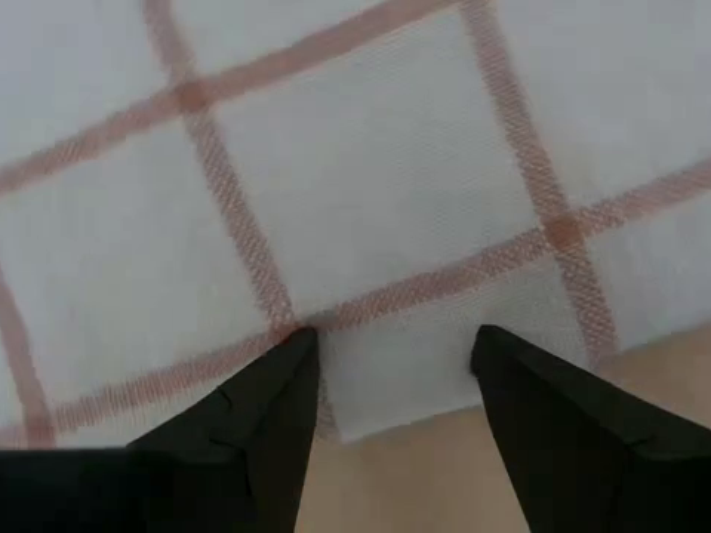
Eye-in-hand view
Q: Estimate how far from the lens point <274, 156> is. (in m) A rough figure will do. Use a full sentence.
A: The estimated depth of point <274, 156> from the camera is 0.11 m.
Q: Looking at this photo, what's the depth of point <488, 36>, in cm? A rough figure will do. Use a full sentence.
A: Point <488, 36> appears at a camera distance of 11 cm.
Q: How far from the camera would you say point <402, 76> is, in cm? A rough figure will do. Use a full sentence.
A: Along the camera's viewing axis, point <402, 76> is 11 cm out.
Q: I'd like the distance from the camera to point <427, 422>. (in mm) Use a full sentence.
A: Point <427, 422> is at a depth of 115 mm.
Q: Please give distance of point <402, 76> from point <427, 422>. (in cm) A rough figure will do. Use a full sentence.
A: The Euclidean distance from point <402, 76> to point <427, 422> measures 8 cm.
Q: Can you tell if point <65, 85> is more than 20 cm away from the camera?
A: No
